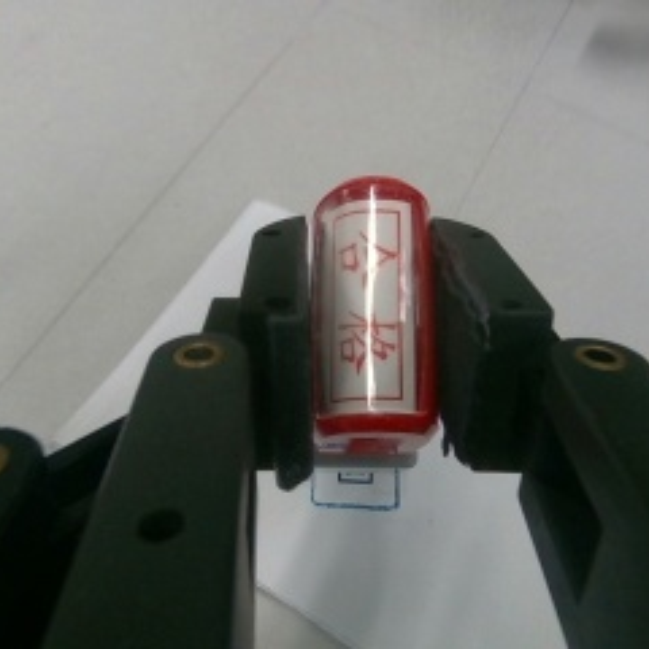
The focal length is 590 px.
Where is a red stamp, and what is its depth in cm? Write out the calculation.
Pixel: (369, 317)
Opposite edges: (373, 177), (373, 455)
Size in pixels = 455 - 177 = 278 px
Actual size ~ 5.1 cm
Distance = focal length * actual size / size in pixels = 590 * 5.1 / 278 = 10.8 cm
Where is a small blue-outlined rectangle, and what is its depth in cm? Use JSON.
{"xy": [358, 490], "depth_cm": 15.9}
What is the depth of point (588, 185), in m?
0.214
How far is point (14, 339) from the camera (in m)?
0.174
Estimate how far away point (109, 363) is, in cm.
17.2
